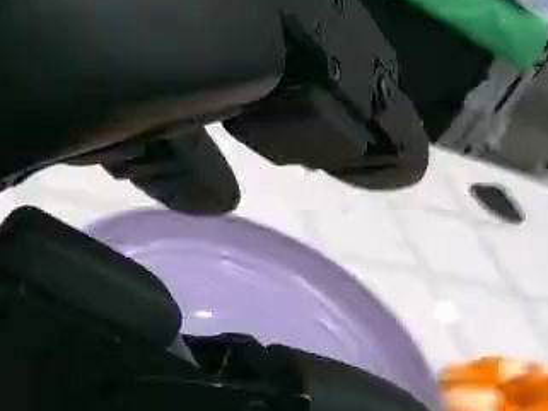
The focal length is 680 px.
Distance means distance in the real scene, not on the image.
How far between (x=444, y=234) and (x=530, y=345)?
119 millimetres

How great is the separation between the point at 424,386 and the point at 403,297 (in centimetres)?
10.9

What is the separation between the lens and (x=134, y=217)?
1.110ft

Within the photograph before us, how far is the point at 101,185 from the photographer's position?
404mm

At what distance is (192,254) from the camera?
0.360 m

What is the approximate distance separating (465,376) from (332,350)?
7.6cm

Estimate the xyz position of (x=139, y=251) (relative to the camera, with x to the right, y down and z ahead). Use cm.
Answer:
(-6.8, 2.4, 34.1)

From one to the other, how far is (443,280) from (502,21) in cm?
56.7

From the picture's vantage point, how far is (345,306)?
375 mm

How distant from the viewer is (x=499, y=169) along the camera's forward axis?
2.353 ft

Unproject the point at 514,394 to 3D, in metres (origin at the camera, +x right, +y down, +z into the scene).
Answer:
(0.130, 0.103, 0.352)

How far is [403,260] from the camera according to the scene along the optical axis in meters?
0.483

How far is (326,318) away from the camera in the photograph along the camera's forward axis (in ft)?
1.217

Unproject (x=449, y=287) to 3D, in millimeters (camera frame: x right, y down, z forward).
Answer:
(127, 60, 479)

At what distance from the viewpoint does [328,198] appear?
0.509m

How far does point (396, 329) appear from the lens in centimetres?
36.4
